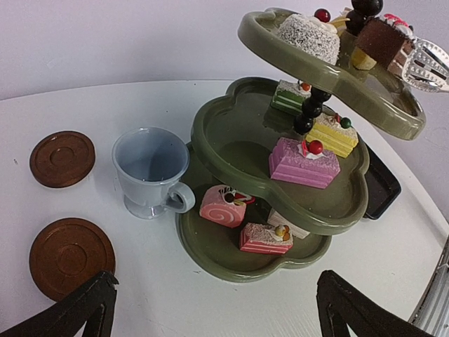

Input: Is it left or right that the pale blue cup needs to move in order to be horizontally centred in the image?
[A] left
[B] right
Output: B
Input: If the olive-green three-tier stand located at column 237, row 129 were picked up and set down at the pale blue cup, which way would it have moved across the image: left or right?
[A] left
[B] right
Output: A
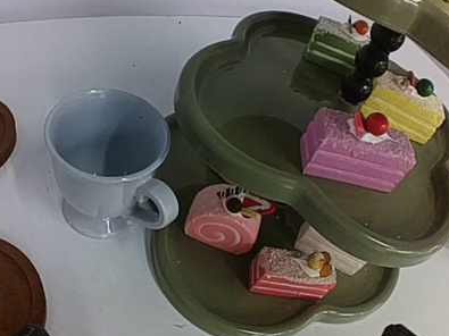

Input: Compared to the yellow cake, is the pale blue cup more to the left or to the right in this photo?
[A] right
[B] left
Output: B
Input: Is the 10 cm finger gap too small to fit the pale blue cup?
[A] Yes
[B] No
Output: B
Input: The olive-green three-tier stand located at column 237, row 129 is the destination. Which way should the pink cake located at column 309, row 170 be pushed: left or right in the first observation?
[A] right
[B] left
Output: B
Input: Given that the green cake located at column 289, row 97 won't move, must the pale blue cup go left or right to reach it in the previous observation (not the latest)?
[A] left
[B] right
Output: B
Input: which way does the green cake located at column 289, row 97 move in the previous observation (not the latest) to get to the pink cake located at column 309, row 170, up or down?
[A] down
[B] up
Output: A
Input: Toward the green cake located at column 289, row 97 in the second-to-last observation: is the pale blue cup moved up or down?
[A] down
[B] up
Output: B
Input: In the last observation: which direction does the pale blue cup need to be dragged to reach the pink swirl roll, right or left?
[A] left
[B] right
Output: B
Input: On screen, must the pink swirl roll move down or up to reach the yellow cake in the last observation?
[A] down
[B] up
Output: B
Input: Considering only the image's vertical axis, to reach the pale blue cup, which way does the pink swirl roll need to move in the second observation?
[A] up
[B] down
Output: A
